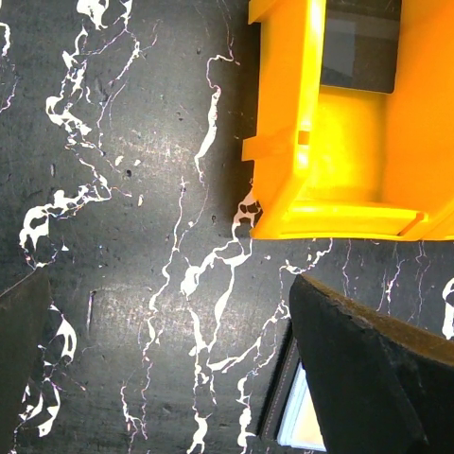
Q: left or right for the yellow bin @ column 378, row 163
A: right
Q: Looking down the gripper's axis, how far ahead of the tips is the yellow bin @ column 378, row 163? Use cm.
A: ~14.2 cm
